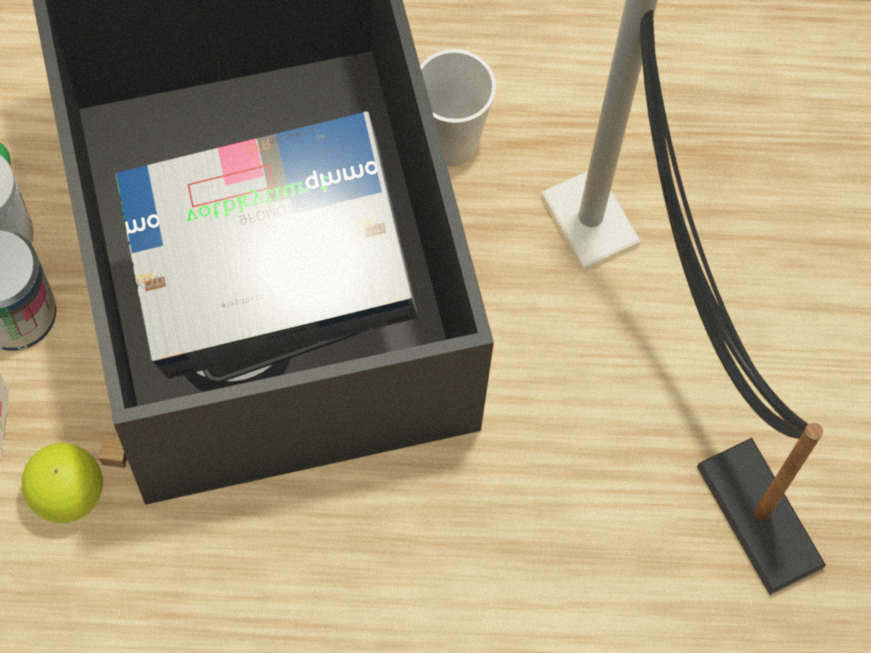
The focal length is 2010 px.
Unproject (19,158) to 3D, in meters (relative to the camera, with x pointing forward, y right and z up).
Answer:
(1.859, -0.384, 0.155)

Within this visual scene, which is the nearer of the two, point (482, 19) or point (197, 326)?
point (197, 326)

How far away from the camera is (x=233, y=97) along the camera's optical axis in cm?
188.4

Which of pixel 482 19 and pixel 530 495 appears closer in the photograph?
pixel 530 495

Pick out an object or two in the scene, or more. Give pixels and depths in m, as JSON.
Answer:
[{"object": "cup", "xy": [459, 98], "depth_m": 1.849}, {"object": "box", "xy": [265, 246], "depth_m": 1.630}]

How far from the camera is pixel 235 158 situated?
1653 mm

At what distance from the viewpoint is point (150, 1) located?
173.1cm

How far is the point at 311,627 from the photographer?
170.7 centimetres

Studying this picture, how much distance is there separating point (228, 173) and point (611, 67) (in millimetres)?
326

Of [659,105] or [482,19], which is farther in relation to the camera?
[482,19]

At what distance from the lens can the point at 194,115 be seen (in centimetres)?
187.7

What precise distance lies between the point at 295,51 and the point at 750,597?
648 millimetres

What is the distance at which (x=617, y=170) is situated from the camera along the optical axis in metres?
1.87

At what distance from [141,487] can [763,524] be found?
21.01 inches

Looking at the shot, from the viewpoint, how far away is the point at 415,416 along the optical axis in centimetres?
169.2

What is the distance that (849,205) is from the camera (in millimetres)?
1863

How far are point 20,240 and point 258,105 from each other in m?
0.29

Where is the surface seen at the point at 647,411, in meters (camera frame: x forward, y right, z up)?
(1.785, 0.188, -0.075)
